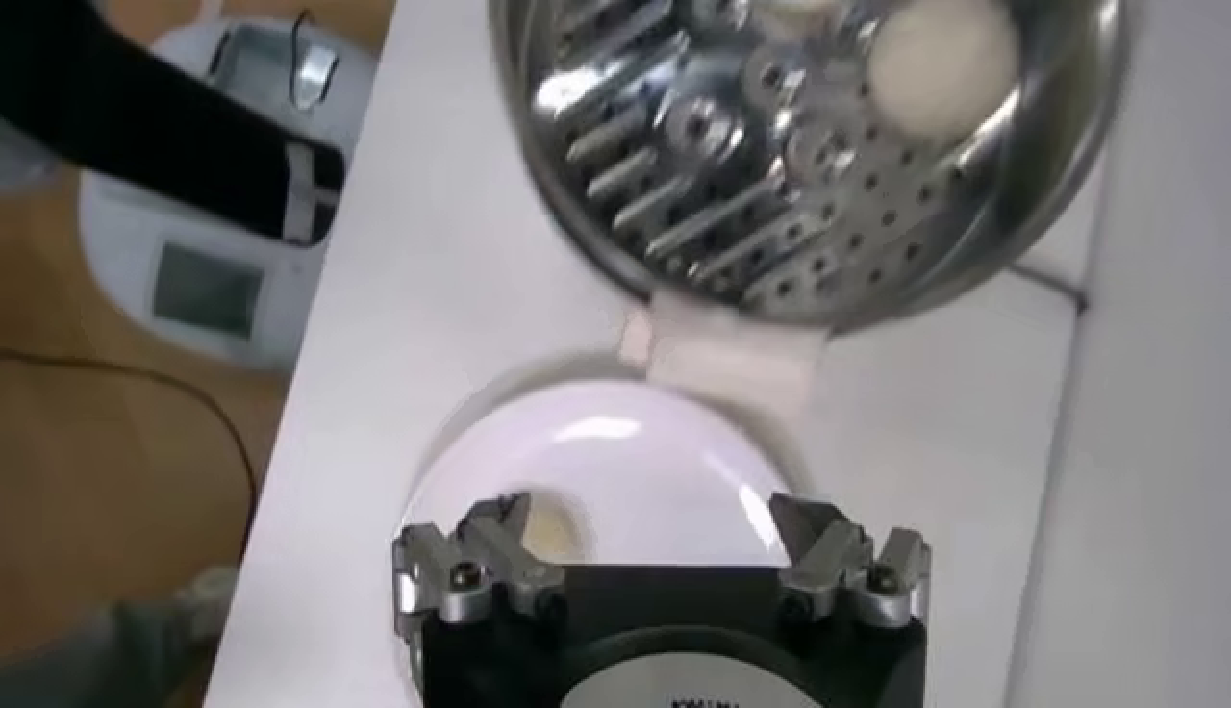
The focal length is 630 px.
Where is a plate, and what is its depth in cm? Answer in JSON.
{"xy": [664, 480], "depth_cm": 48.0}
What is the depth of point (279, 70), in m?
1.092
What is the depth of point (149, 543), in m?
1.260
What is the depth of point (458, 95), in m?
0.507
